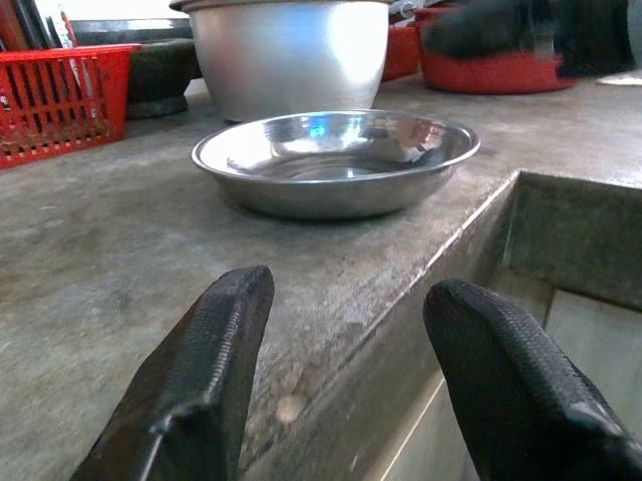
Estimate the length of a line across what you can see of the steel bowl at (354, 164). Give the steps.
Real size: about 12.5 cm
Edge pixels: (205, 169), (461, 161)
Size in the image = sqrt((461 - 205)^2 + (169 - 161)^2) = 256 px
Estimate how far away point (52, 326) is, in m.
0.145
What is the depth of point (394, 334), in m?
0.155
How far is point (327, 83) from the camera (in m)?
0.389
